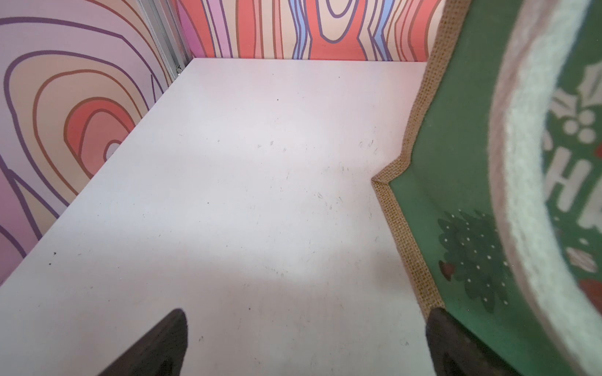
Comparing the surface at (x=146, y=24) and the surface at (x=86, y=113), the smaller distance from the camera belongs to the surface at (x=86, y=113).
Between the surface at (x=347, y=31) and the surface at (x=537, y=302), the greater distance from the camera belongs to the surface at (x=347, y=31).
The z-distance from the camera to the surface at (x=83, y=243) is 0.21 meters.
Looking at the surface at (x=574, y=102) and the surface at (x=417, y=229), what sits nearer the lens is the surface at (x=574, y=102).
